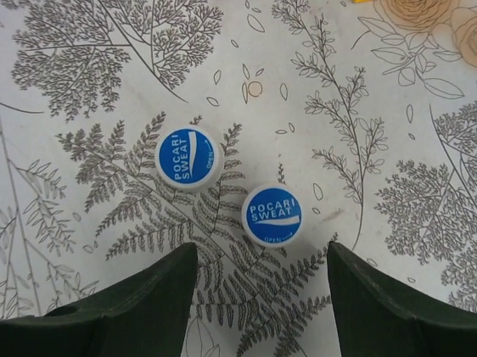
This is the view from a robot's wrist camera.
Prompt: Set the gripper width for the blue bottle cap at <271, 208>: how wide is it, in centimetres? A rough figure will do.
Response: 3

Prompt: How much distance separates the camera from the blue bottle cap at <271, 208>, in centimetres? A rough figure will do.
Response: 15

Prompt: Camera-to-blue-and-white label at <186, 152> range, in centimetres? A rough figure will do.
Response: 15

Prompt: Can you tell whether the blue-and-white label at <186, 152> is broader than 1.1 cm? Yes or no?
Response: yes

